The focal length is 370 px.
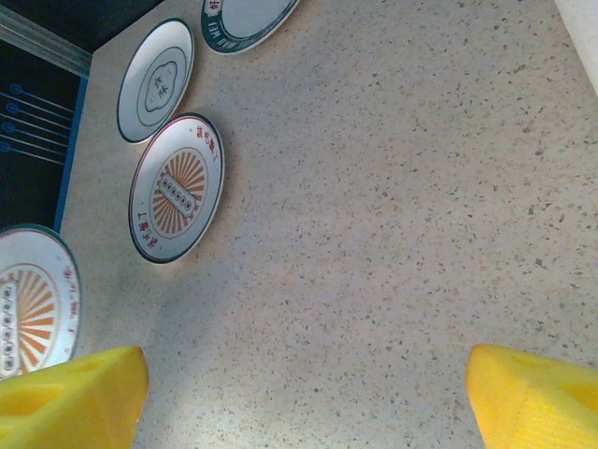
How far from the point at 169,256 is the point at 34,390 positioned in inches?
13.80

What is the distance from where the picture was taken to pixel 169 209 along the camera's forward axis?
43.8cm

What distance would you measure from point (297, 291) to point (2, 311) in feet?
0.88

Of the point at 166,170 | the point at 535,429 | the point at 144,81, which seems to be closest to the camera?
the point at 535,429

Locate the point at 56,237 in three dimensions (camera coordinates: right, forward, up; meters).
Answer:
(-0.213, 0.316, -0.008)

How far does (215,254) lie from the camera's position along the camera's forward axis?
0.38 meters

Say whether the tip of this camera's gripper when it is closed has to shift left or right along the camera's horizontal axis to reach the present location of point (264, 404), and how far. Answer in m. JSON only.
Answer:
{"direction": "left", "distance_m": 0.032}

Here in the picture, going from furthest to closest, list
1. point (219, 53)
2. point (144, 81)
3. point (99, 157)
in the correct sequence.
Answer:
point (99, 157) > point (144, 81) > point (219, 53)

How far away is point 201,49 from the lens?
18.63 inches

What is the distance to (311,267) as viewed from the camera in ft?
1.01

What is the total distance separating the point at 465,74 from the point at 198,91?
1.058 ft

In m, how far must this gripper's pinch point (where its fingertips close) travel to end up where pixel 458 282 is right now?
0.18

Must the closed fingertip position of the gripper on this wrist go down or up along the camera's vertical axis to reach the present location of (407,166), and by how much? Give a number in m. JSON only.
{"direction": "up", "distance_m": 0.080}

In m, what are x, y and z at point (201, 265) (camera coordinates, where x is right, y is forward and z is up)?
(-0.106, 0.393, -0.040)

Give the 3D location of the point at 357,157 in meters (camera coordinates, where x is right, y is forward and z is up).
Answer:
(0.047, 0.301, 0.058)

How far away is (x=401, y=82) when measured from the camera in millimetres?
289

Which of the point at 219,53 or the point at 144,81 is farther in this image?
the point at 144,81

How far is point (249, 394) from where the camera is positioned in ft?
1.06

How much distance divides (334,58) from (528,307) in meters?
0.26

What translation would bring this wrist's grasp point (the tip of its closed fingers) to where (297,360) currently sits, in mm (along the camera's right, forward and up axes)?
(-4, 206, -74)

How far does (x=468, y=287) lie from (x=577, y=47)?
15.6 cm

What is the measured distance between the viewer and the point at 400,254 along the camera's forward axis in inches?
10.40

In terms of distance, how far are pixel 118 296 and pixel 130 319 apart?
48 mm

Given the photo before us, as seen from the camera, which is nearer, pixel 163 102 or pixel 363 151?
pixel 363 151

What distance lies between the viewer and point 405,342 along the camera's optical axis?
0.822 ft

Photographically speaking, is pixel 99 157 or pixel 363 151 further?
pixel 99 157

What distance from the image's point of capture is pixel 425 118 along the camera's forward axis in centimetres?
27.2
